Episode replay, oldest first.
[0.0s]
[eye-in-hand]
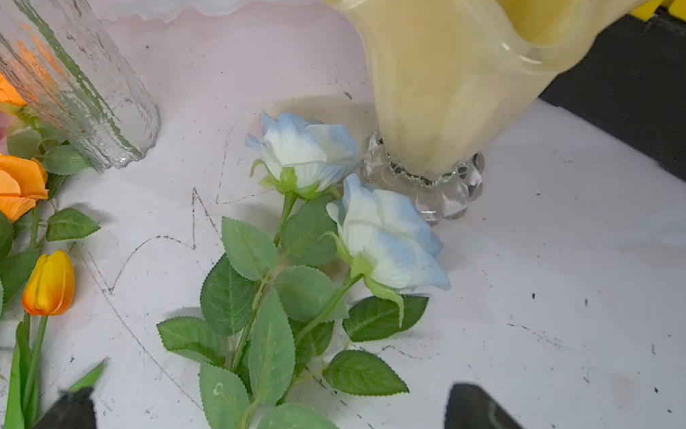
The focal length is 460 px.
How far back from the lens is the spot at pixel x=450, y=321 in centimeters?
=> 33.9 cm
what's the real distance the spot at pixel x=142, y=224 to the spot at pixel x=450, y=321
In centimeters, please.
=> 24.5 cm
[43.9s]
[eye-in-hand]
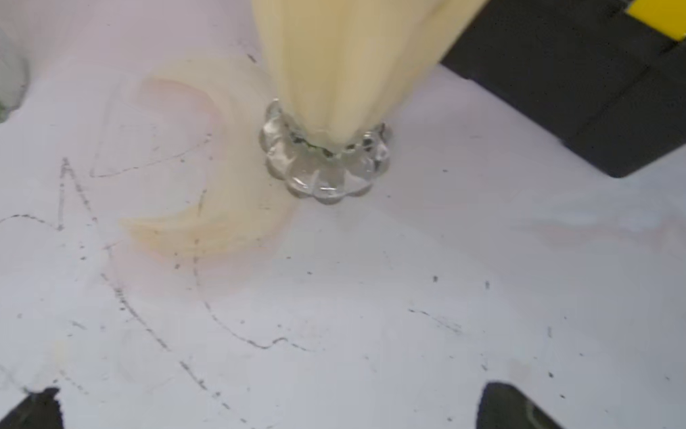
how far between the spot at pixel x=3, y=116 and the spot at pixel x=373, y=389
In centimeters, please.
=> 30.5 cm
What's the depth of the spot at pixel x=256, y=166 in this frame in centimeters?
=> 31.3 cm
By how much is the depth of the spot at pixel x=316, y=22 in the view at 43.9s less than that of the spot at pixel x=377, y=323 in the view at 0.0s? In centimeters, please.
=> 16.3 cm
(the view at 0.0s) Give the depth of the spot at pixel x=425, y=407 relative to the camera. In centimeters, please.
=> 32.2 cm
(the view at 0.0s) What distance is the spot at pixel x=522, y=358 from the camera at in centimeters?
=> 33.1 cm
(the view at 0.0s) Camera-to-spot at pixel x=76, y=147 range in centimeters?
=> 34.9 cm
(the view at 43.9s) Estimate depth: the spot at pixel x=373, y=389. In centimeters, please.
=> 28.1 cm
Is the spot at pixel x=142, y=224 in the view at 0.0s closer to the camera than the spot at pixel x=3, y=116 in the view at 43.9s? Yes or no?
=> no
